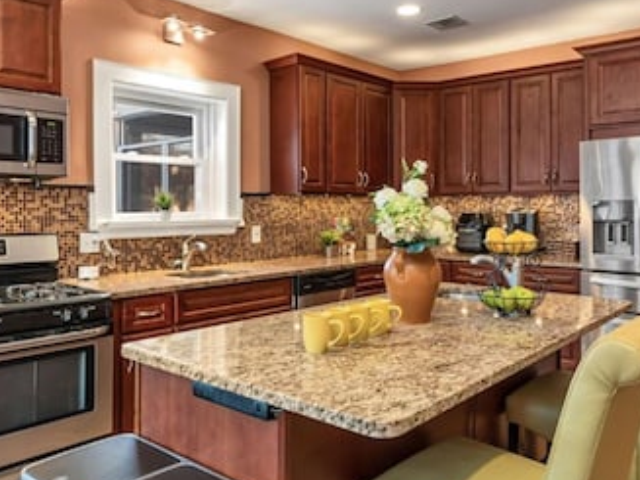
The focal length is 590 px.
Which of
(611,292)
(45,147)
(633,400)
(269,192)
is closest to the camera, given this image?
(633,400)

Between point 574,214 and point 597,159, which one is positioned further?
point 574,214

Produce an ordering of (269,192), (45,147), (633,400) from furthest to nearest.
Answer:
1. (269,192)
2. (45,147)
3. (633,400)

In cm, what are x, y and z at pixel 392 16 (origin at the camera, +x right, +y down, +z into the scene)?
(53, -162, 417)

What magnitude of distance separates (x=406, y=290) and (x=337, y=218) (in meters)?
3.04

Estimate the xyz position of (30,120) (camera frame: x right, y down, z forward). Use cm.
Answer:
(-142, -59, 292)

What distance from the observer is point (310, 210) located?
4839 mm

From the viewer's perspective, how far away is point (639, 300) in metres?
3.70

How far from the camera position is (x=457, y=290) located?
9.42 ft

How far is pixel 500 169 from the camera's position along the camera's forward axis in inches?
194

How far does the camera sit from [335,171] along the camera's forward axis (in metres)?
4.65

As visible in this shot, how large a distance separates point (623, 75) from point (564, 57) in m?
0.88

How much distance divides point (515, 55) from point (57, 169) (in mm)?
3828

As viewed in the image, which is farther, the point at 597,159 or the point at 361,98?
the point at 361,98

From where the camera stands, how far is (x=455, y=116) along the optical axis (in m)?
5.16

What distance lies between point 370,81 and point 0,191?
296 cm

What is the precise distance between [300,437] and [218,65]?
326 centimetres

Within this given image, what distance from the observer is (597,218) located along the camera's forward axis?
12.7ft

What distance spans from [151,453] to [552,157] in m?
3.95

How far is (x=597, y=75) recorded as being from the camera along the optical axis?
4013 millimetres

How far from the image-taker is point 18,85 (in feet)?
9.47

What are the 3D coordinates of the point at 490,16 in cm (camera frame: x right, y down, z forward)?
(123, -161, 412)

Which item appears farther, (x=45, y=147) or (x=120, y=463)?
(x=45, y=147)
